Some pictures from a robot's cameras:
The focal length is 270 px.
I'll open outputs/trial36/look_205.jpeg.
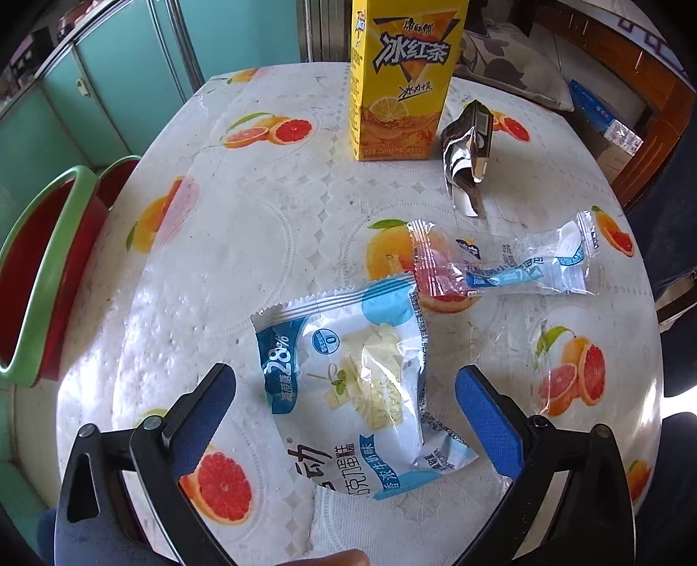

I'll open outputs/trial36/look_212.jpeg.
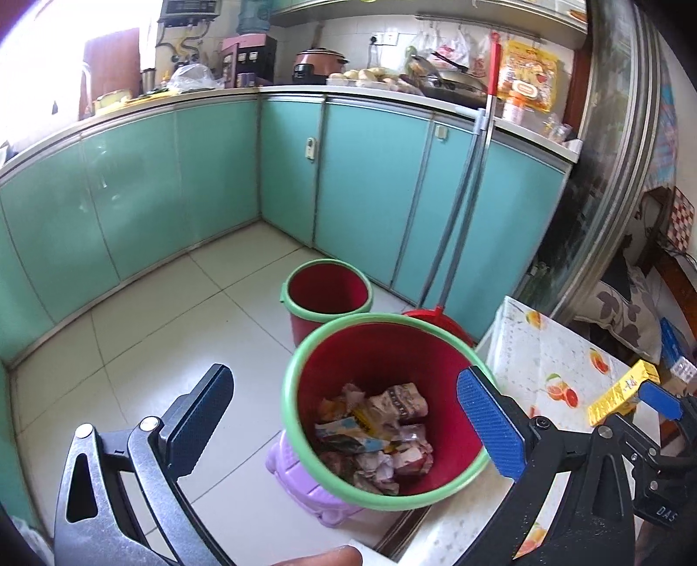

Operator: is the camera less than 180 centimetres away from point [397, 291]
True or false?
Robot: true
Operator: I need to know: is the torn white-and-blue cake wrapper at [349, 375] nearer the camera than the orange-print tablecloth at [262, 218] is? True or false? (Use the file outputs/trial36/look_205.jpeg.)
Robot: true
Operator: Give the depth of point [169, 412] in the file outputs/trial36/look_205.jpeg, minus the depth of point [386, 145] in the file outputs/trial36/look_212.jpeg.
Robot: -70.9 centimetres
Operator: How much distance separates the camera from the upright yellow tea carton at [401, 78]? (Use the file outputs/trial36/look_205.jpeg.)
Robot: 11.5 centimetres
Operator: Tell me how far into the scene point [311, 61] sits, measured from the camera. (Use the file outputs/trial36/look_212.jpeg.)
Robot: 91.4 centimetres
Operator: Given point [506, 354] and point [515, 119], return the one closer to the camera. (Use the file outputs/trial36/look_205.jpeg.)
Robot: point [506, 354]
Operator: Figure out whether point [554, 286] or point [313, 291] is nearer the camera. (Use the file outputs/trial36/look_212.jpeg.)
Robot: point [554, 286]
